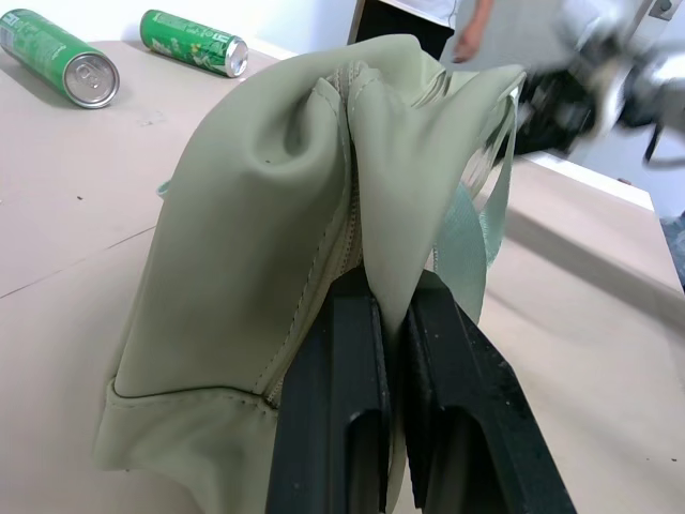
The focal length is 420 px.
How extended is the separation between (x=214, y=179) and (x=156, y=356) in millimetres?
45

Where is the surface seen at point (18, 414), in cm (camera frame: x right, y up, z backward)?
(-12.6, -6.0, -16.1)

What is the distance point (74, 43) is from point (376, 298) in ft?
1.44

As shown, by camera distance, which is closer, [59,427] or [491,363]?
[491,363]

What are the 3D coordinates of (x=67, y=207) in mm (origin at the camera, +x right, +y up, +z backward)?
(-178, 34, -269)

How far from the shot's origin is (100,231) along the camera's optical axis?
0.26 meters

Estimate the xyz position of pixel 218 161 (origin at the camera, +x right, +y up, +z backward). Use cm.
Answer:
(-2.6, 2.0, -8.8)

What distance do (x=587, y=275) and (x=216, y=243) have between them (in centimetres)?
37.1

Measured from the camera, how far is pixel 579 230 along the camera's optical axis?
1.461 ft

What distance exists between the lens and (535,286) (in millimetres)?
335

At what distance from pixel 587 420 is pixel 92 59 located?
0.47 metres

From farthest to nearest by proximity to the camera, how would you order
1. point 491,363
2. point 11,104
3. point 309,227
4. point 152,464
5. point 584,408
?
point 11,104, point 584,408, point 152,464, point 309,227, point 491,363

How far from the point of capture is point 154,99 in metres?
0.45

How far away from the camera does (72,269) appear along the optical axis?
0.749ft

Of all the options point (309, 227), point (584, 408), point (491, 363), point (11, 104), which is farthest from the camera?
point (11, 104)

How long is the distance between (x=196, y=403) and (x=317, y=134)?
71mm

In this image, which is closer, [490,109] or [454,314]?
[454,314]

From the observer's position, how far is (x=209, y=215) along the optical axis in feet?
0.29

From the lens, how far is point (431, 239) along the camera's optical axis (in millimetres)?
75

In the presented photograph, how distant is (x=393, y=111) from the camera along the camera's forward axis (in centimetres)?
9.3

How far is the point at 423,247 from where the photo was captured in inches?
2.91

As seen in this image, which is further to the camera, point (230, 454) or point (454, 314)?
point (230, 454)

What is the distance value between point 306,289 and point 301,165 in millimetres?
28
